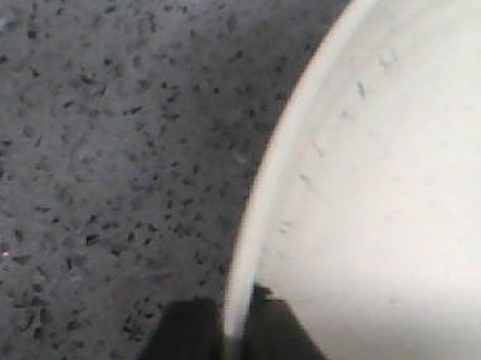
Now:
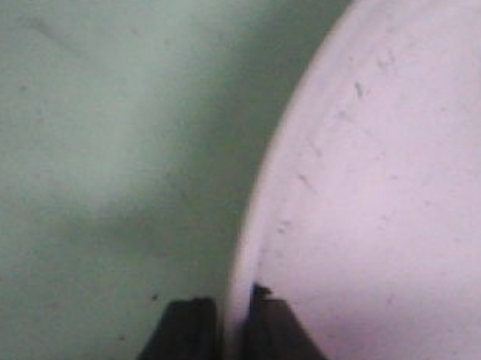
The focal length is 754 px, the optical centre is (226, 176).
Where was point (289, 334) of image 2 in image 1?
on the gripper
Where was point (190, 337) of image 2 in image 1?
on the gripper
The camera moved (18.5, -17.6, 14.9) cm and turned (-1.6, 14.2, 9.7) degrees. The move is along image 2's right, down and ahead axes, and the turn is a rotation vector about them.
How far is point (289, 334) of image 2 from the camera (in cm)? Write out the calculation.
Same point in image 1: it moves with the camera, so can't triangulate
Estimated depth ≈ 10.8 cm
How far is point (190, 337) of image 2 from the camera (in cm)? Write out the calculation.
Same point in image 1: it moves with the camera, so can't triangulate
Estimated depth ≈ 10.6 cm
